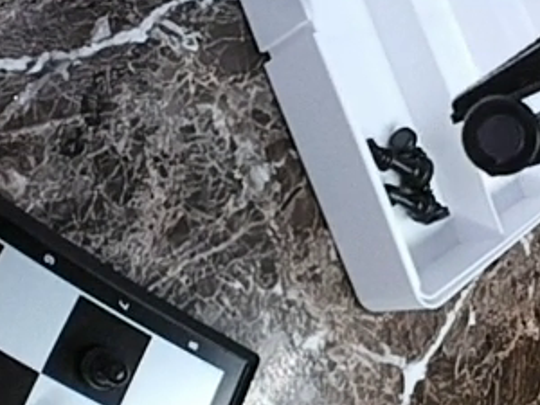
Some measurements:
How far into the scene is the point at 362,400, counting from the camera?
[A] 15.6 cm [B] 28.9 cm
[B] 28.9 cm
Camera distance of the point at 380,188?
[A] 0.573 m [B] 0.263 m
[B] 0.263 m
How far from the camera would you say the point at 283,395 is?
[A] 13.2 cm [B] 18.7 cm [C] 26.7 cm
[C] 26.7 cm
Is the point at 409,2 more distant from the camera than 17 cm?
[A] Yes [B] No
[A] Yes
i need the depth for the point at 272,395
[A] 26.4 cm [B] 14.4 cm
[A] 26.4 cm
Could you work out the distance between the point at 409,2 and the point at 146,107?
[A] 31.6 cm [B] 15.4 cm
[B] 15.4 cm
